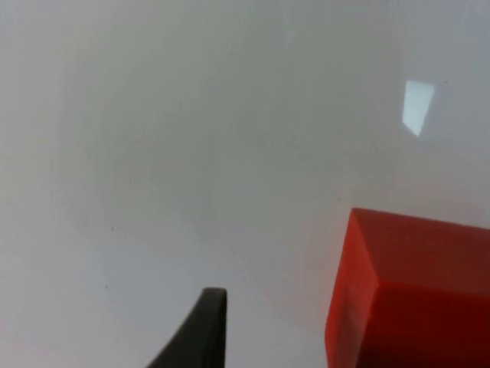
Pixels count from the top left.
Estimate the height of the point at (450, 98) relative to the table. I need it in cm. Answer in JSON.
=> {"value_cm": 0.0}
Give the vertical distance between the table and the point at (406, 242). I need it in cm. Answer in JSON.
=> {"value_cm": 2.8}
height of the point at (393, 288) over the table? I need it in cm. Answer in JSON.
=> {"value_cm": 5.7}
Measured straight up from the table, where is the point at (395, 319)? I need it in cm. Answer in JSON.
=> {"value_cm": 5.7}
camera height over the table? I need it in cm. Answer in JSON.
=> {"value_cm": 15.3}
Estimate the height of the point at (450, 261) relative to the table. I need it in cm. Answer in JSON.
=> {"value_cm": 3.8}
